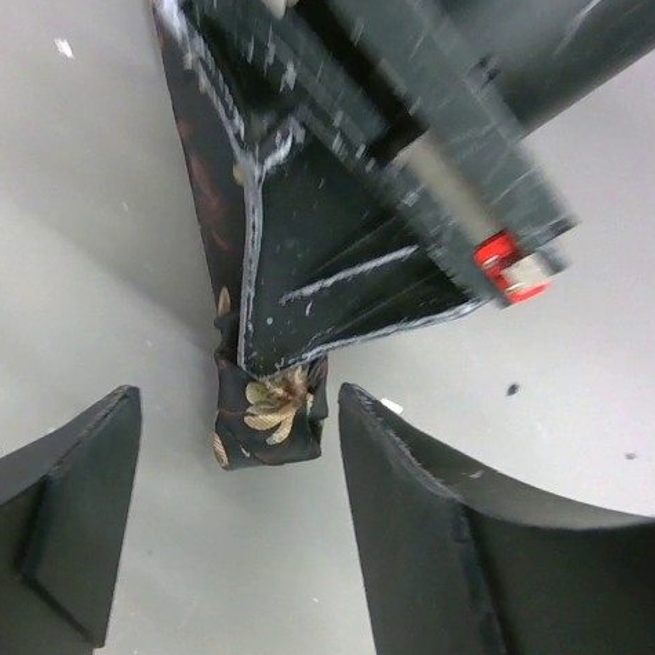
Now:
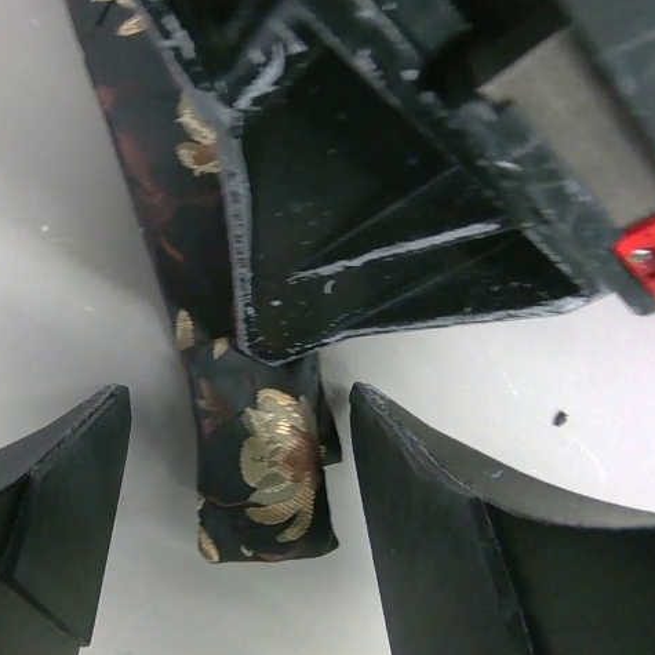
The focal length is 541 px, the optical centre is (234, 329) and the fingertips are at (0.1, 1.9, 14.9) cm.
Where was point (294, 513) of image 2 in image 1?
[279, 422]
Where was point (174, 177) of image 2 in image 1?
[230, 182]
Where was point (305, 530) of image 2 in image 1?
[287, 434]
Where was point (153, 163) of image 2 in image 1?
[216, 173]
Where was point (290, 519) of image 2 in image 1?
[276, 426]
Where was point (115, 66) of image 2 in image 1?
[192, 110]
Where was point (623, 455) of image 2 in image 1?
[561, 422]
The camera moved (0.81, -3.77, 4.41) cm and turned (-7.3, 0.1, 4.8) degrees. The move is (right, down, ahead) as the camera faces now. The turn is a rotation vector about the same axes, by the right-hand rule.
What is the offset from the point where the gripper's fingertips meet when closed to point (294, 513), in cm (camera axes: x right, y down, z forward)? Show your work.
Same point in image 1: (279, 422)
Lens distortion: small
Without the rotation = (279, 422) rotated by (7.3, -0.1, -4.8) degrees = (282, 348)
Shift in y = 348 − 513 = -165 px
Pixels from centre = 348 − 329 = 19 px
Depth = (focal length × move down − pixels from centre × move ahead) / shift = (541 × (-3.77) − 19 × 4.41) / (-165) = (-2039.57 − 83.79) / (-165) = -2123.36 / (-165) = 12.9 cm
Right of the camera = (x − centre x) × depth / focal length = (294 − 234) × 12.9 / 541 = 1.4 cm
Down from the camera = (y − centre y) × depth / focal length = (513 − 329) × 12.9 / 541 = 4.4 cm
Offset = (right, down, depth) − fingertips = (1.4, 4.4, 12.9) − (0.1, 1.9, 14.9) = (1.3, 2.5, -2.0) cm
If I closed now, would that point be between the fingertips? maybe
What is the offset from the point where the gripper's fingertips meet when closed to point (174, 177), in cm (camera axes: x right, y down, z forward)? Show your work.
Same point in image 1: (230, 182)
Lens distortion: small
Without the rotation = (230, 182) rotated by (7.3, -0.1, -4.8) degrees = (213, 106)
Shift in y = 106 − 177 = -71 px
Pixels from centre = 106 − 329 = -223 px
Depth = (focal length × move down − pixels from centre × move ahead) / shift = (541 × (-3.77) − (-223) × 4.41) / (-71) = (-2039.57 − (-983.43)) / (-71) = -1056.14 / (-71) = 14.9 cm
Right of the camera = (x − centre x) × depth / focal length = (174 − 234) × 14.9 / 541 = -1.7 cm
Down from the camera = (y − centre y) × depth / focal length = (177 − 329) × 14.9 / 541 = -4.2 cm
Offset = (right, down, depth) − fingertips = (-1.7, -4.2, 14.9) − (0.1, 1.9, 14.9) = (-1.8, -6.1, 0.0) cm
If I closed now, would that point be between the fingertips? no
